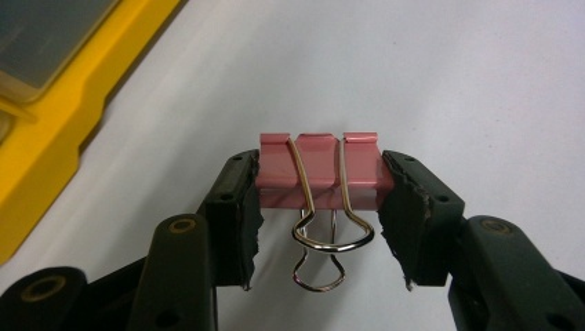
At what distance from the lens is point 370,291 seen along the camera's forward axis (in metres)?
0.13

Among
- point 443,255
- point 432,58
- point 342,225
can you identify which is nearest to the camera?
point 443,255

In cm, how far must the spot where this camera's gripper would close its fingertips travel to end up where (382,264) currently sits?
4.8

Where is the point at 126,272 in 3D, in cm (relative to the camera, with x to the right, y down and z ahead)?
(-3.5, 2.2, 6.3)

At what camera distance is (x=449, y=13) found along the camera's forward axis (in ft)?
0.51

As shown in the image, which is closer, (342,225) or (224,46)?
(342,225)

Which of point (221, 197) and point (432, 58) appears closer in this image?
point (221, 197)

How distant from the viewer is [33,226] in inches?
5.22

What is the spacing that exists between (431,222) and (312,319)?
0.08 meters

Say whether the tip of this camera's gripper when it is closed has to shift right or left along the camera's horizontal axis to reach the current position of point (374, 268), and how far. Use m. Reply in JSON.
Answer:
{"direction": "right", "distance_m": 0.026}

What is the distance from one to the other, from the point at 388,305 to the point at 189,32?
16.0cm

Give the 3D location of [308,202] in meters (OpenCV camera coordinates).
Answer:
(0.004, 0.010, 0.080)

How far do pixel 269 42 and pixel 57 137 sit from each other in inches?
4.04

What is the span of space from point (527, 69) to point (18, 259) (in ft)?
0.83

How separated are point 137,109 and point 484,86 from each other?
0.556ft

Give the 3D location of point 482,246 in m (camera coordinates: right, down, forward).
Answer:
(0.038, 0.016, 0.059)

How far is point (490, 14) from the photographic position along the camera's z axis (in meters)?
0.15

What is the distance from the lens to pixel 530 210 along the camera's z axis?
13.2 cm

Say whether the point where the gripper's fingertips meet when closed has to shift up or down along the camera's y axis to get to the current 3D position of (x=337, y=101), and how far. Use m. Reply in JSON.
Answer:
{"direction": "up", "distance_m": 0.039}

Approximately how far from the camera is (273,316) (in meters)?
0.12

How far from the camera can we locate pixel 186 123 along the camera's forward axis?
14.3 cm

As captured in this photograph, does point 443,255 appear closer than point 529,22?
Yes

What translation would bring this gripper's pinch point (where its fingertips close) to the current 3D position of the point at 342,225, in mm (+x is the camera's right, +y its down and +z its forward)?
(11, 17, 10)

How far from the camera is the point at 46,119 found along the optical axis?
0.12 meters

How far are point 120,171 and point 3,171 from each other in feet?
0.13

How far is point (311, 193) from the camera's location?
3.17 inches

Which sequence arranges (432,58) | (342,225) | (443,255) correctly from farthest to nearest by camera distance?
(432,58)
(342,225)
(443,255)
